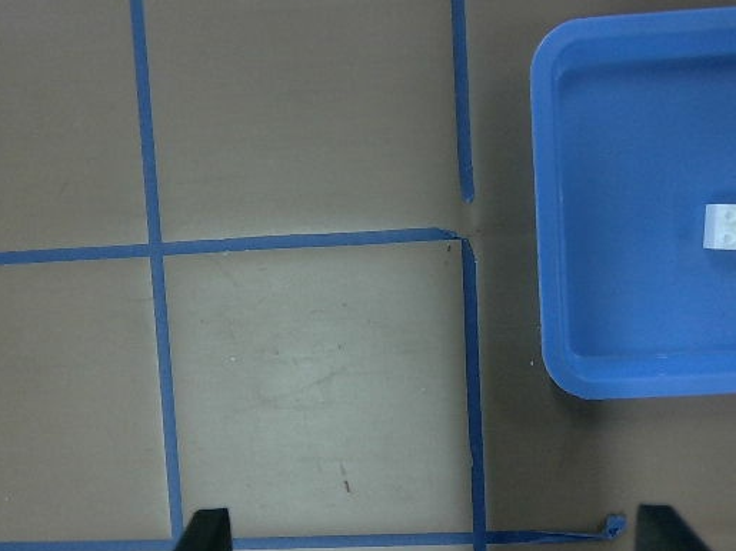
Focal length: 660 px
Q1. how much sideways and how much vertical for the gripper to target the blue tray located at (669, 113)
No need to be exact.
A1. 20 cm right / 14 cm up

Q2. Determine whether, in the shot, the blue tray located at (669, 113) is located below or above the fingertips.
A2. above

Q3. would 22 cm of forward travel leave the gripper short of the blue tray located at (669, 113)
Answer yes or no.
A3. yes

